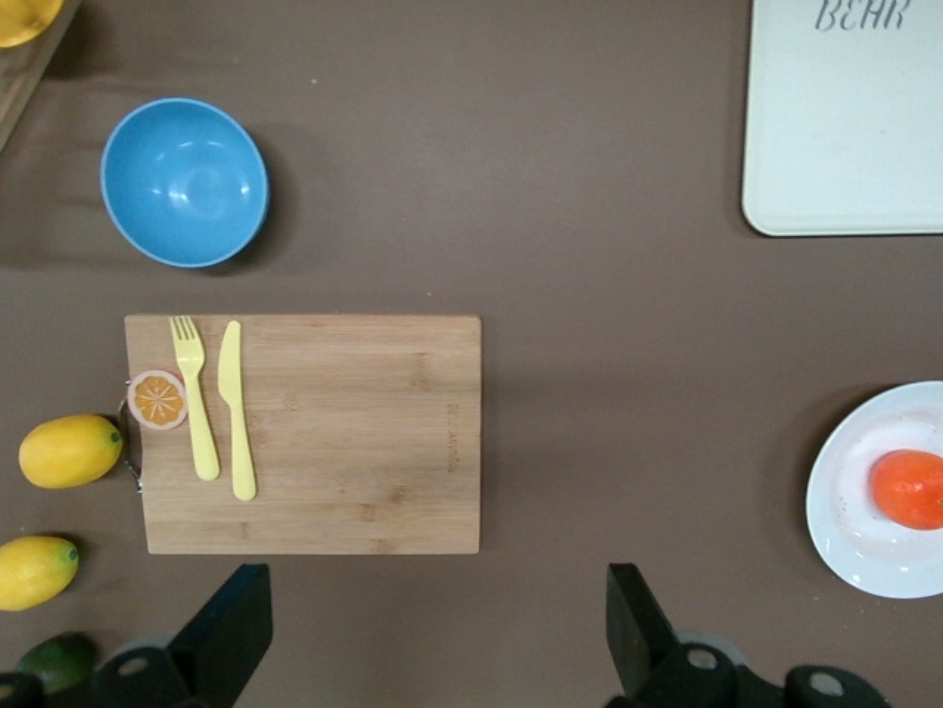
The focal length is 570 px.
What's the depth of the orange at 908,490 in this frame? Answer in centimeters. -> Around 53.7 centimeters
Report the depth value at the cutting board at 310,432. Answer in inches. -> Around 21.4 inches
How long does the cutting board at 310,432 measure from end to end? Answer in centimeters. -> Around 33.9 centimeters
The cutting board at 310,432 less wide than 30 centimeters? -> Yep
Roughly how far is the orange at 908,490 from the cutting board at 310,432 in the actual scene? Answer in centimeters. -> Around 57.1 centimeters
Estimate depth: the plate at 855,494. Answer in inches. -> Around 22.9 inches
